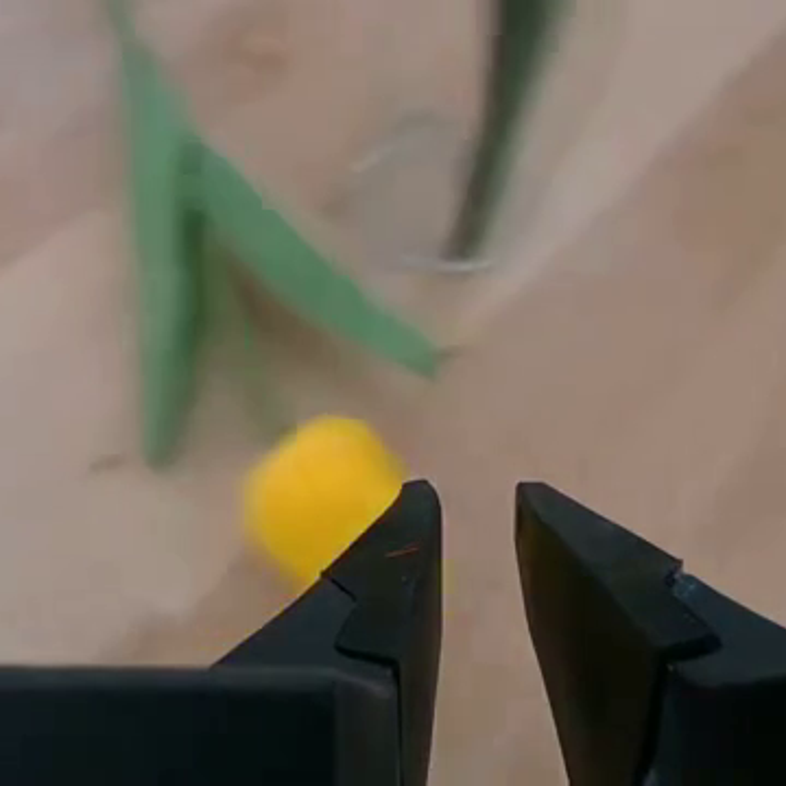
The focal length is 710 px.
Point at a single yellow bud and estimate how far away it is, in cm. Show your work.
Pixel: (322, 492)
Edge pixels: (259, 548), (374, 432)
Span in pixels = √((374 − 259)² + (548 − 432)²) = 163 px
Actual span ≈ 3.3 cm
Distance from the camera = focal length × actual span ÷ span in pixels = 710 × 3.3 ÷ 163 = 14.4 cm
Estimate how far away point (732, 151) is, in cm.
22.8
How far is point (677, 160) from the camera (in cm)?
22.3
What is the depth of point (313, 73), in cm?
21.0
